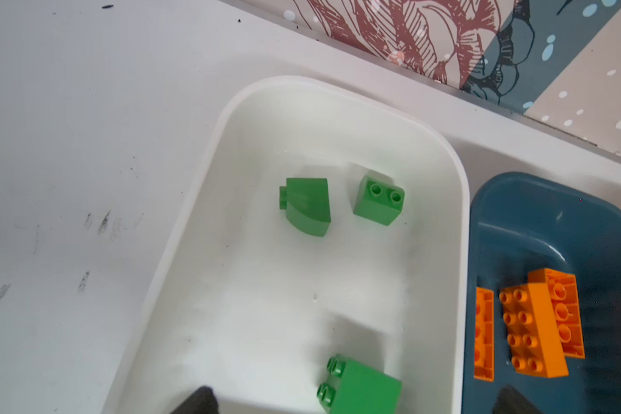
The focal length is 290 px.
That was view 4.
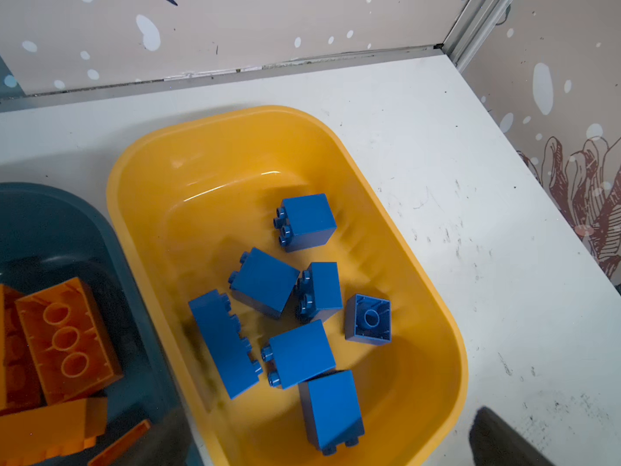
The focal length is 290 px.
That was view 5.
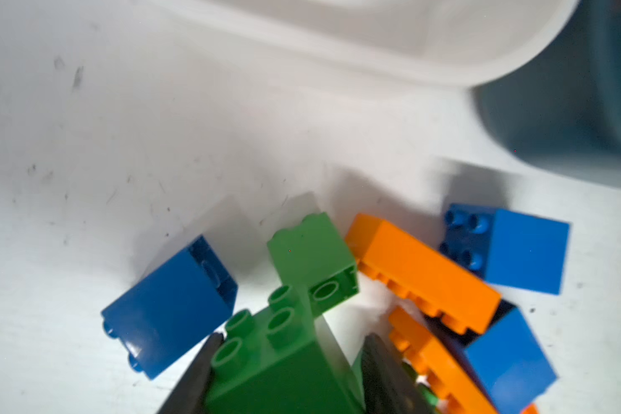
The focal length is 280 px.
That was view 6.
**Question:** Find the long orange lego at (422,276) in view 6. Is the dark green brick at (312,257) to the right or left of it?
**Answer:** left

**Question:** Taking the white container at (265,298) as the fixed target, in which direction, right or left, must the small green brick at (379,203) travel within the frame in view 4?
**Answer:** left

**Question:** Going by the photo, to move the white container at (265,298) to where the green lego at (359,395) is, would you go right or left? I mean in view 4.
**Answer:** right

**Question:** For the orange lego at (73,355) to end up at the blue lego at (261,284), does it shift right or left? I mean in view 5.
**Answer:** right

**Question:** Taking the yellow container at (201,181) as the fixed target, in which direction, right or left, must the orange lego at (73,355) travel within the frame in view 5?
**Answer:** right

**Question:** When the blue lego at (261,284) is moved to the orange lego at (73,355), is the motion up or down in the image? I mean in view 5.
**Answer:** down

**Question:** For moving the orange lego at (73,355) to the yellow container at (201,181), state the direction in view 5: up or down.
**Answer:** up

